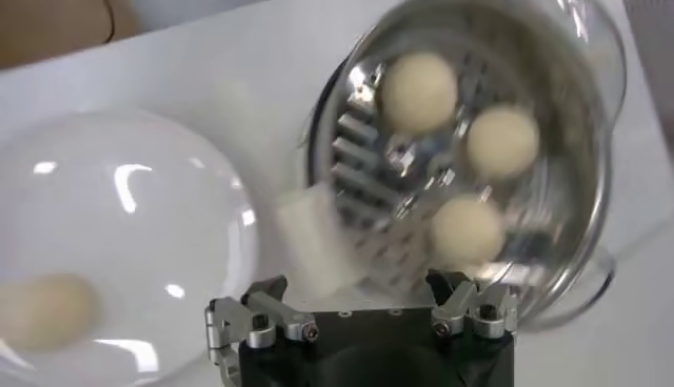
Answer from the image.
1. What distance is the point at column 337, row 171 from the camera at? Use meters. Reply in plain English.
From where the picture was taken, the point at column 337, row 171 is about 0.340 m away.
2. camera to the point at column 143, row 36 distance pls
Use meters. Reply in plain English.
From the viewpoint of this photo, the point at column 143, row 36 is 0.424 m away.
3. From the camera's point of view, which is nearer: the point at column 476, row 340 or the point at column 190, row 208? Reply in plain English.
In the comparison between the point at column 476, row 340 and the point at column 190, row 208, the closer to the camera is the point at column 476, row 340.
